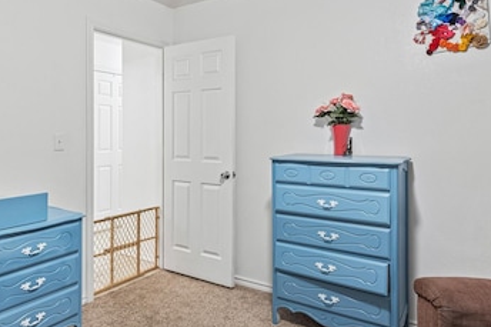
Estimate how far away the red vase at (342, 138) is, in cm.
258.4
